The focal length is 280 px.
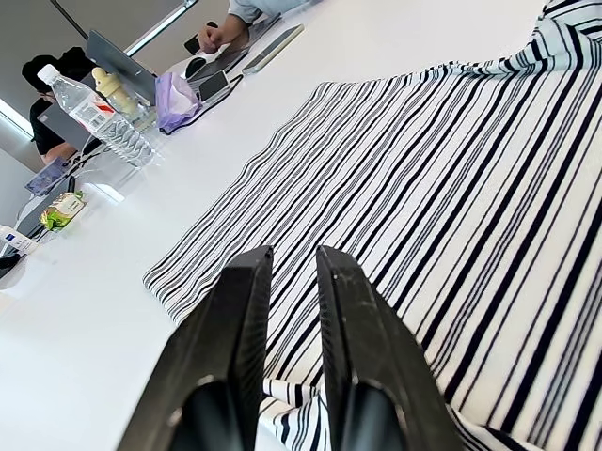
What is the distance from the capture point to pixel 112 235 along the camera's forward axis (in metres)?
0.44

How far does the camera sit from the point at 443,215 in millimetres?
169

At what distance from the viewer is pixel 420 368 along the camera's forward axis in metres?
0.06

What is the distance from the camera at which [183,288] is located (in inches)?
10.05

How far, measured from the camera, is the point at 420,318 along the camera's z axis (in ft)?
0.46

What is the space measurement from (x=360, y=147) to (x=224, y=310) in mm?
227

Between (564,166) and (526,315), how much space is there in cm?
9.0

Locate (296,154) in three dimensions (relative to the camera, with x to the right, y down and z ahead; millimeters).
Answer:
(-8, -94, 307)

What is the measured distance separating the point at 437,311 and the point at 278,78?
49.2cm

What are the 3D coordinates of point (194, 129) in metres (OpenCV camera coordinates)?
(-0.225, -0.230, 0.585)

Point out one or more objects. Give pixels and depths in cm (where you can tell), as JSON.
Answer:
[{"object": "water bottle", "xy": [95, 117]}, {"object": "laptop", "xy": [118, 62], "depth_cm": 72.1}]

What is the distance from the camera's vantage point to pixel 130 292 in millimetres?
299

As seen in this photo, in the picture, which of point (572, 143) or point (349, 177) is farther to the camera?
point (349, 177)

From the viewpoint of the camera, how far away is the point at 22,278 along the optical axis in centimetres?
54.5

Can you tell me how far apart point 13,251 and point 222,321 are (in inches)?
35.07

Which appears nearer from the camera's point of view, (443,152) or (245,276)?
(245,276)

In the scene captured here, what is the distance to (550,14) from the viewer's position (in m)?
0.18

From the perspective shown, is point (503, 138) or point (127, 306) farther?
point (127, 306)
